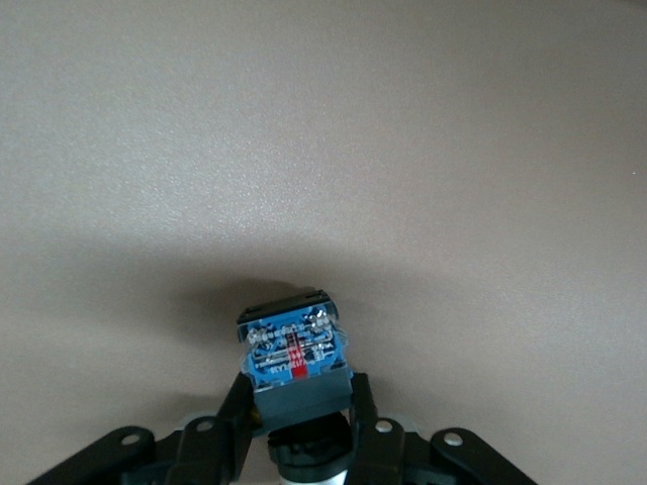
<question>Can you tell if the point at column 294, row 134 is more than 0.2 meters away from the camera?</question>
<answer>No</answer>
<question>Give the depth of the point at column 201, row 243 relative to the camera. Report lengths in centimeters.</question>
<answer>15.1</answer>
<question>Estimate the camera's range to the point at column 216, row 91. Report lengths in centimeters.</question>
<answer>15.1</answer>
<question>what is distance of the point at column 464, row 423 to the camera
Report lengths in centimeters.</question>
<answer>17.8</answer>
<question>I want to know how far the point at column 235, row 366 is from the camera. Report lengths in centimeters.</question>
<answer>15.6</answer>
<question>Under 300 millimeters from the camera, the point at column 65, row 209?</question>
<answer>Yes</answer>
